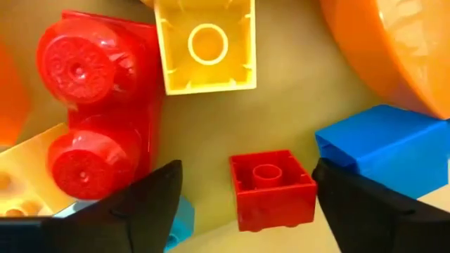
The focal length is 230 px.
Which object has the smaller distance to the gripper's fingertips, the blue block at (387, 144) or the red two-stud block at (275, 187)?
red two-stud block
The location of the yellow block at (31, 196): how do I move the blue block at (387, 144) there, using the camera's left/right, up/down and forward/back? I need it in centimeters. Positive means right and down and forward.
-13.9, +2.2, +0.9
